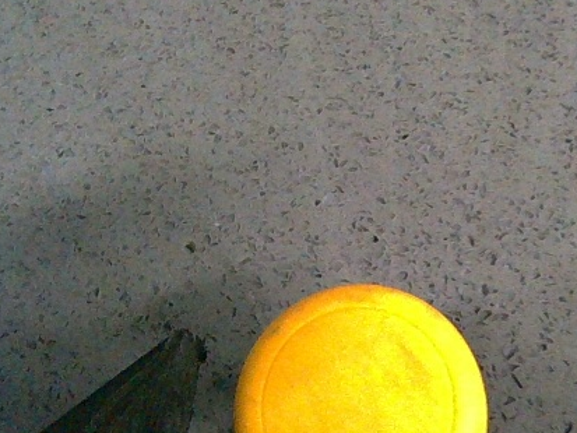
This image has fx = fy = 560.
Operator: How distant is the yellow button seen at (362, 416) from the gripper fingertips? No need to be exact. Don't use digits.
Robot: Three centimetres
